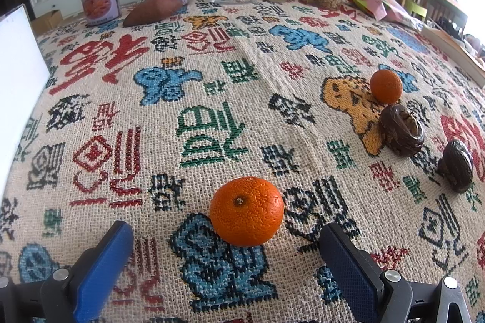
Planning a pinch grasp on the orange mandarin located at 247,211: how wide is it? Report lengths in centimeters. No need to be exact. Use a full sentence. The orange mandarin located at 247,211 has a width of 3 centimeters.
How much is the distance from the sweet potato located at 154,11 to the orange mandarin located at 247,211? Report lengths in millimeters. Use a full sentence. The estimated distance from the orange mandarin located at 247,211 to the sweet potato located at 154,11 is 301 millimeters.
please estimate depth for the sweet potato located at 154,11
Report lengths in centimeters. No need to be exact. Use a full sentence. Looking through the camera, the sweet potato located at 154,11 is about 27 centimeters away.
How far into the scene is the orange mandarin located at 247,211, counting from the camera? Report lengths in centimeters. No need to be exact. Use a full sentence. In this image, the depth of the orange mandarin located at 247,211 is roughly 10 centimeters.
